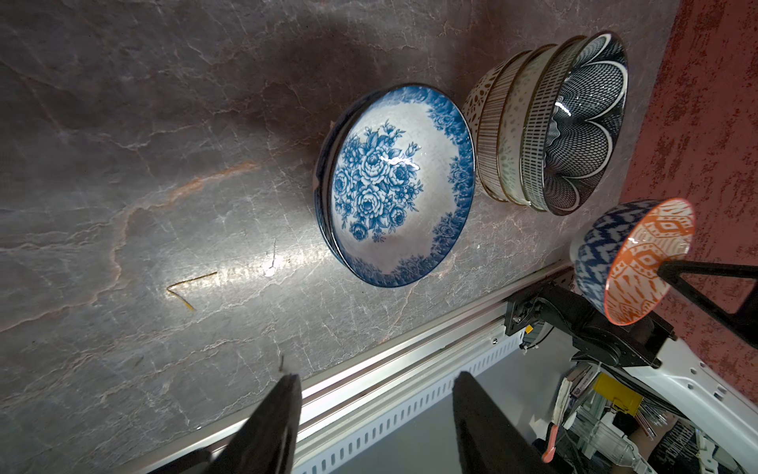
### Where does the dark scalloped flower bowl at (575, 123) sit laterally compared with the fingertips, in inches?
right by 6.8

### I need the approach-axis distance from the fingertips to the dark scalloped flower bowl at (575, 123). (in inches)
7.3

